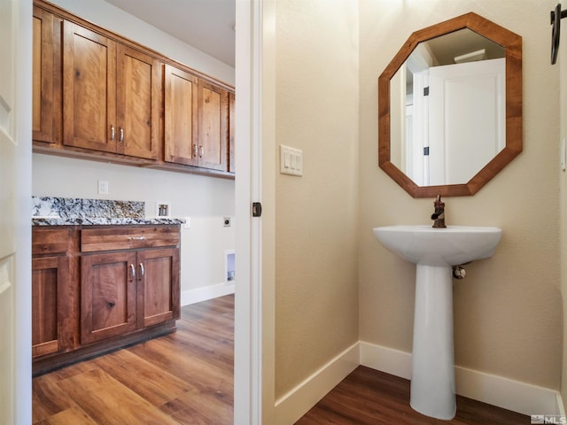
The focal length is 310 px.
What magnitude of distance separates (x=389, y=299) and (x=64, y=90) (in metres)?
2.42

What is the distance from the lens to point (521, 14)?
141 centimetres

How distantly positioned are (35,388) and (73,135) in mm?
1502

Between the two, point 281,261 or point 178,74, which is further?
point 178,74

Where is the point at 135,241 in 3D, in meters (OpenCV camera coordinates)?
(-1.04, 0.20, 2.16)

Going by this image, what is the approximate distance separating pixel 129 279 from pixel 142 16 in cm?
224

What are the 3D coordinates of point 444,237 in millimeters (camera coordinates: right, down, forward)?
(638, 100, 1213)

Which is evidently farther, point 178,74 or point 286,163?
point 178,74

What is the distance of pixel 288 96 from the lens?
51.3 inches

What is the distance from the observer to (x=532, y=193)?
1.38 meters

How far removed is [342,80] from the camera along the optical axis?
170 cm

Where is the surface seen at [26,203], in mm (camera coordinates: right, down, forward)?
(-591, -21, 701)

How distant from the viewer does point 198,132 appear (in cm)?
287

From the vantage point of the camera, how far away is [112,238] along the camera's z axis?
2.04 meters

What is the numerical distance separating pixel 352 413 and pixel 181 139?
2393 mm

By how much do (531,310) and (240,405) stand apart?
133 centimetres

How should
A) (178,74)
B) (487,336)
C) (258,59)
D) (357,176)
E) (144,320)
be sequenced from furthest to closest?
(178,74) > (144,320) > (357,176) > (487,336) > (258,59)

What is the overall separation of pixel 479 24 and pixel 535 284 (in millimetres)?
1261

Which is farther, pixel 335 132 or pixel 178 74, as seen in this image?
pixel 178 74

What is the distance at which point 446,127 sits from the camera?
1.60 m

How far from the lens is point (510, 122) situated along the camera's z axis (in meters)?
1.42

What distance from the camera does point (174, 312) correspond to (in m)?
2.37

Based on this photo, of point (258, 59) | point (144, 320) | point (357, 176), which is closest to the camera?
point (258, 59)
